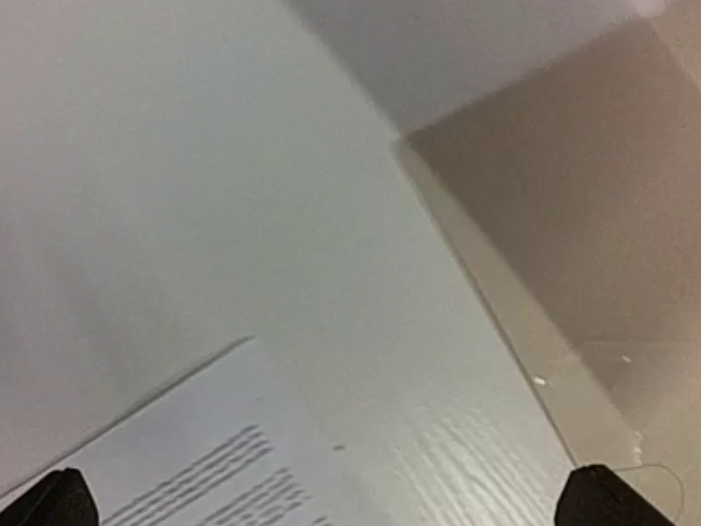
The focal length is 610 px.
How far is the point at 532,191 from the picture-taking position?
33.5 centimetres

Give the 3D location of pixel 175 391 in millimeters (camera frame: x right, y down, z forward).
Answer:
(-83, 63, 283)

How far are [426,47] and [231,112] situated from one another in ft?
0.395

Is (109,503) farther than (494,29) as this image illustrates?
No

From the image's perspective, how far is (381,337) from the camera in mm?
305

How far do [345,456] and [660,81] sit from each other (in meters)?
0.313

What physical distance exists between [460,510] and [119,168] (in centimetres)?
24.7

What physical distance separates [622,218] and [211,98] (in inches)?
9.71

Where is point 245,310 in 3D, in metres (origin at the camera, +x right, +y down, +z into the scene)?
(-0.051, 0.024, 0.296)

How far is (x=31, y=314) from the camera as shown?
0.276 meters

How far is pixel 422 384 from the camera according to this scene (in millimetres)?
304

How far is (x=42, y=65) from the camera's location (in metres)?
0.300

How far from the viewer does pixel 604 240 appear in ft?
1.109

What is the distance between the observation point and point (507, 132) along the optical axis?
0.340 metres

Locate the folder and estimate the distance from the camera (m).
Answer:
(631, 263), 0.338 m

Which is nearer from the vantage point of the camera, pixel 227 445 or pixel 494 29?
pixel 227 445

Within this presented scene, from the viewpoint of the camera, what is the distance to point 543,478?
306 mm

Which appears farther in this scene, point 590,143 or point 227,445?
point 590,143
